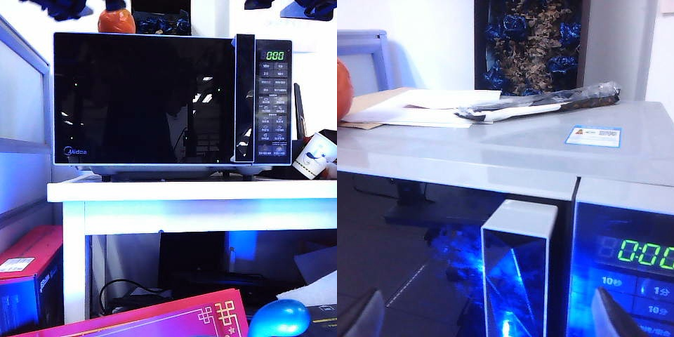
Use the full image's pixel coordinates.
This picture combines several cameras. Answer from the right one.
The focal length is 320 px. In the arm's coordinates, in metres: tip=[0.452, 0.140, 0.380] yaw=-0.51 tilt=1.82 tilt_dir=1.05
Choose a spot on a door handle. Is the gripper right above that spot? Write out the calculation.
Door handle: pixel (518, 270)
Going straight down, the gripper lands at: (490, 335)
Error right in the image ≈ 0.007 m
Error up in the image ≈ 0.065 m
Image right, in the arm's axes = (cos(yaw), sin(yaw)) = (cos(-0.51), sin(-0.51)) = (0.873, -0.488)
Image up, in the arm's axes = (-sin(yaw), cos(yaw)) = (0.488, 0.873)
Move = error right × image right + error up × image up = 0.007 × (0.873, -0.488) + 0.065 × (0.488, 0.873) = (0.038, 0.053) m
Target = tip + move = (0.452, 0.140) + (0.038, 0.053) = (0.490, 0.193) m
Distance to move = √(0.038² + 0.053²) = 0.065 m
Lined up (within 0.02 m)? 0.065 ≥ 0.02, so no
